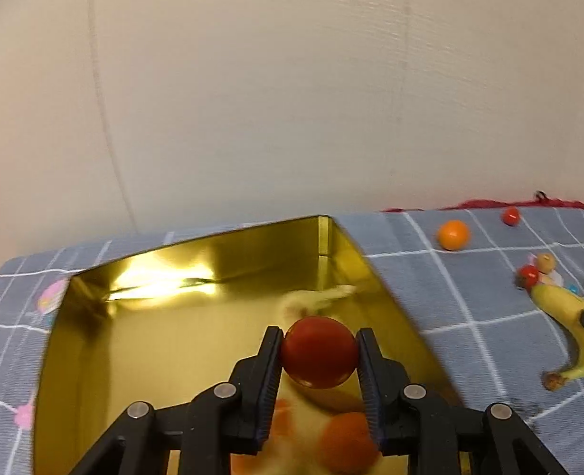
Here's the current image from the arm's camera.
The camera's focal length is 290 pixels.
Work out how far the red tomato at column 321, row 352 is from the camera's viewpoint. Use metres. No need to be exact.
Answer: 0.10
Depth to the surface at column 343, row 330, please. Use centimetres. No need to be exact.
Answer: 11
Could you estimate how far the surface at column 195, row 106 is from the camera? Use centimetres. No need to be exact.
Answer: 32
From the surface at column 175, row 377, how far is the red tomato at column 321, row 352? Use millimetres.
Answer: 160
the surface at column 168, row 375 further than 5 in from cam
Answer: Yes.
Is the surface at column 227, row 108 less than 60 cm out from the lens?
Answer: Yes.
